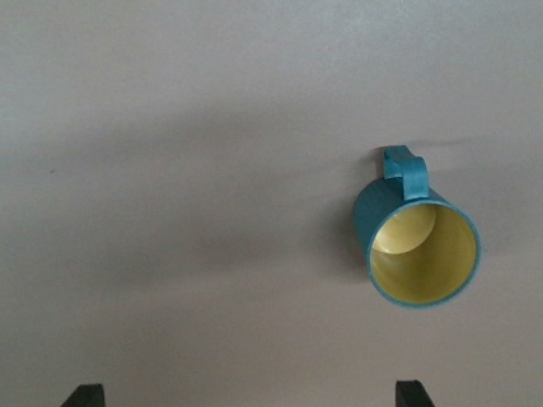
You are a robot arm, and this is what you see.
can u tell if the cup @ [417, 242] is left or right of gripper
Right
